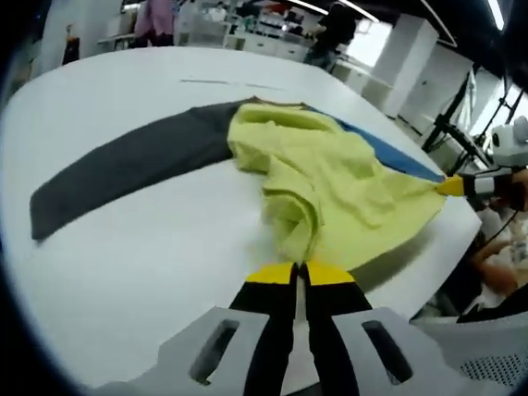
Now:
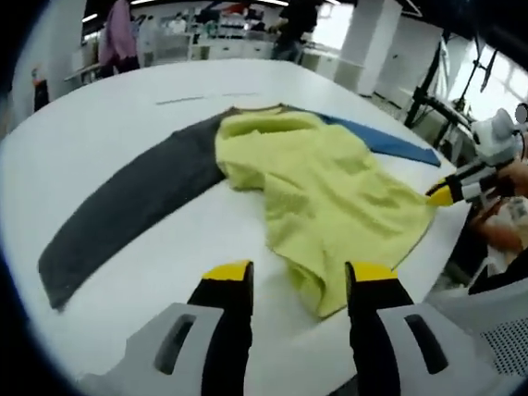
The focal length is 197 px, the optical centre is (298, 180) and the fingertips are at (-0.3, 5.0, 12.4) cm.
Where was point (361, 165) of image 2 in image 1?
[368, 172]
